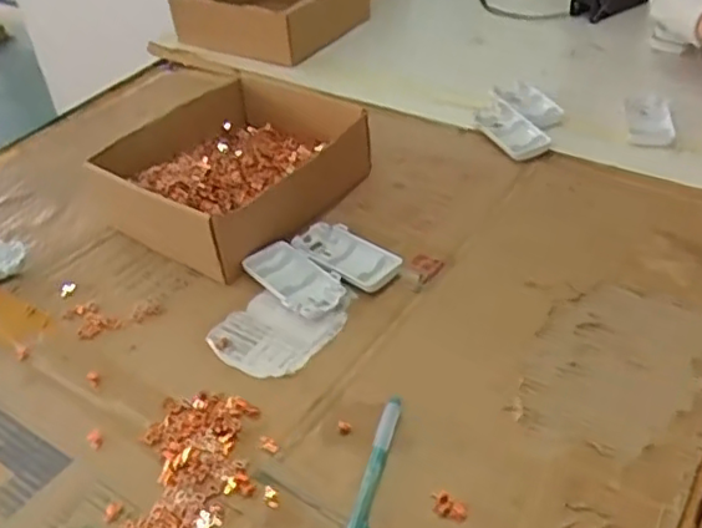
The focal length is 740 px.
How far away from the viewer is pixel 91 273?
639mm

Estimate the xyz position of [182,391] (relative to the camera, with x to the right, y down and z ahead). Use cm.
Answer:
(-12.2, 9.2, 53.2)

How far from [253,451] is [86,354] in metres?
0.167

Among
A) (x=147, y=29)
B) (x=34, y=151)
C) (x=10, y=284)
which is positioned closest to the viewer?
(x=10, y=284)

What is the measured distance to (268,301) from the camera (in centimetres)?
59.0

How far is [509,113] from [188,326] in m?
0.398

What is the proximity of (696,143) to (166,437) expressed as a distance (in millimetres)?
557

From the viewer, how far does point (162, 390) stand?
0.532 meters

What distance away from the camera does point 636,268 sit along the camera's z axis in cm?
60.3

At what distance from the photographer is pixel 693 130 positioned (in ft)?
2.361

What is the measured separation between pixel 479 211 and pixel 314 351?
0.213 meters

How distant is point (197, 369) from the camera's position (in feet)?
1.789

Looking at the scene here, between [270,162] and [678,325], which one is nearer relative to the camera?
[678,325]

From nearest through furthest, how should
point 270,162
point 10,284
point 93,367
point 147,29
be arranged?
1. point 93,367
2. point 10,284
3. point 270,162
4. point 147,29

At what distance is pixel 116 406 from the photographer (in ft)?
1.713

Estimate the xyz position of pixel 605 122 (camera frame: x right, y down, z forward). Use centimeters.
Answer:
(26.0, -14.4, 75.3)

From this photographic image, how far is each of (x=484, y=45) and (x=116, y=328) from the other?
22.69 inches

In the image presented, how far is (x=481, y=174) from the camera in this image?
0.708 metres

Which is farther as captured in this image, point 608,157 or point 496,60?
point 496,60

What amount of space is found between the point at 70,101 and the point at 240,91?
0.820 metres

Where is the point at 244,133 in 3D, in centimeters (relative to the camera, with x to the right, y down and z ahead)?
(-11.1, -13.6, 76.8)

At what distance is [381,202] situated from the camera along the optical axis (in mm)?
685

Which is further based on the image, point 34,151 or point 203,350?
point 34,151
